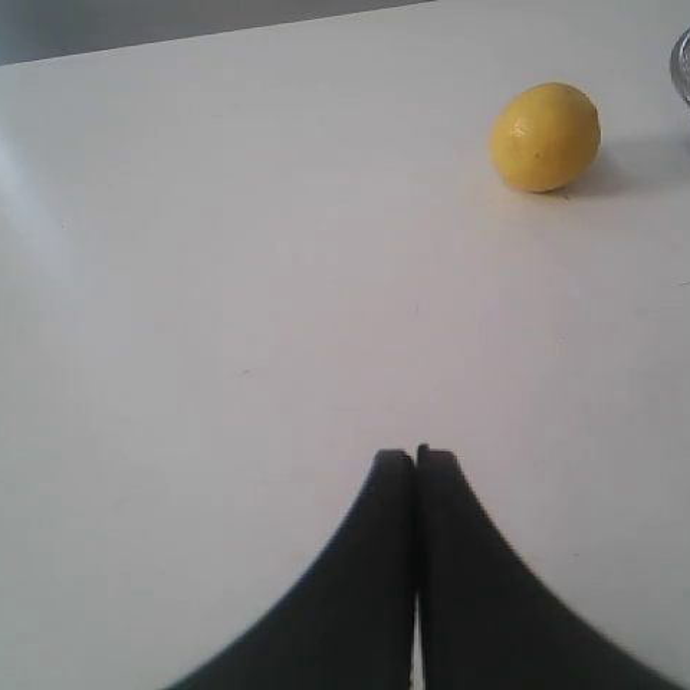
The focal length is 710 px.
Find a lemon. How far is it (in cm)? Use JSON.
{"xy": [546, 137], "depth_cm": 37.3}
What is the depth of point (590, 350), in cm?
31.4
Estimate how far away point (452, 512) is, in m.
0.094
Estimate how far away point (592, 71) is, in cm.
52.5
